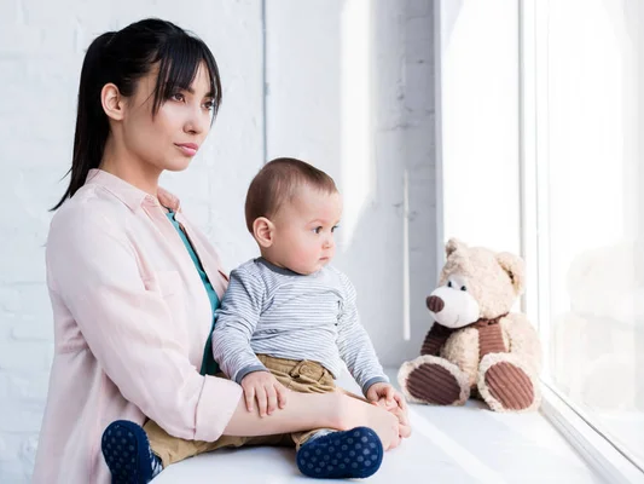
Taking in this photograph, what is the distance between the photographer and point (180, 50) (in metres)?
1.06

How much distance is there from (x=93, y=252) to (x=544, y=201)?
1.03m

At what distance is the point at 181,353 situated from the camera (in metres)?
0.95

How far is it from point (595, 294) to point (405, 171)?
76 centimetres

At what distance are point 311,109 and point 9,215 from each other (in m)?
0.82

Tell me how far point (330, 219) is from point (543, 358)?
0.65 m

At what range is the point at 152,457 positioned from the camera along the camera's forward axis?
88cm

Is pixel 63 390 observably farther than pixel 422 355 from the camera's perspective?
No

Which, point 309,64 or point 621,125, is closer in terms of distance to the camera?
point 621,125

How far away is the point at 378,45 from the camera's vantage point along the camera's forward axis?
1895mm

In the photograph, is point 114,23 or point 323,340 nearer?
point 323,340

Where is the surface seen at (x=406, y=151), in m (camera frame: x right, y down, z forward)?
(0.22, -0.23, 1.90)

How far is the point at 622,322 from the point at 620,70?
0.37 meters

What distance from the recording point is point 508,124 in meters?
1.71

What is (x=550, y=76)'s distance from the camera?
1.56 m

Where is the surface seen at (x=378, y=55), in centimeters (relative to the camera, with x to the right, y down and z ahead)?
(14, -48, 190)

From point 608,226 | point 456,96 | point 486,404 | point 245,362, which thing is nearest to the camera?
point 245,362

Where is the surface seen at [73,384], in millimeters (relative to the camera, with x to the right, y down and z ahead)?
(-339, 193, 1007)

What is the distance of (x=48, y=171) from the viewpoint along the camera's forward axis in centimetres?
189

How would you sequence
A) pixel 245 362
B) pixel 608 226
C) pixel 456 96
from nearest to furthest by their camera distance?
pixel 245 362 → pixel 608 226 → pixel 456 96

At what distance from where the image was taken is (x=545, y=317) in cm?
161

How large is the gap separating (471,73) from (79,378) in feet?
3.75

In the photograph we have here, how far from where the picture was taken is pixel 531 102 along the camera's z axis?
5.51 ft
